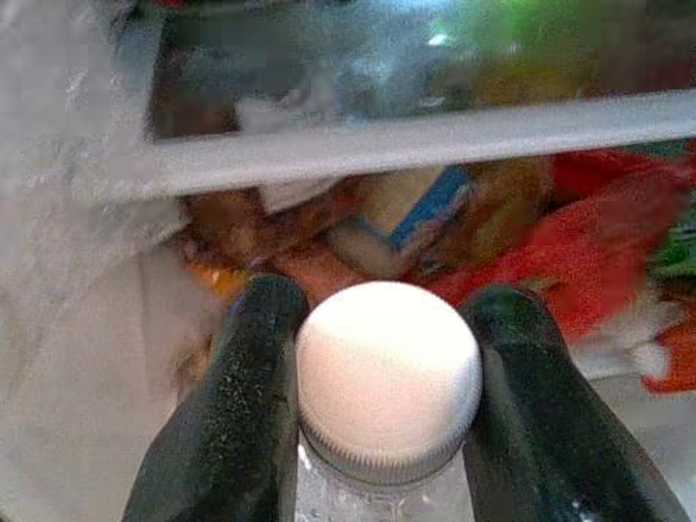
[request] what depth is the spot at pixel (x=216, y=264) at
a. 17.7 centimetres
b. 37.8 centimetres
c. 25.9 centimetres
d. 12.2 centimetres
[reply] b
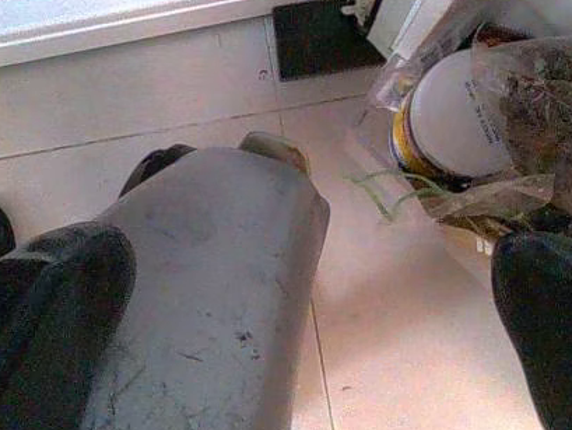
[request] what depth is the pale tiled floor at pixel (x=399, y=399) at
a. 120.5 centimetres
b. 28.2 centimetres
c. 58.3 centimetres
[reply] c
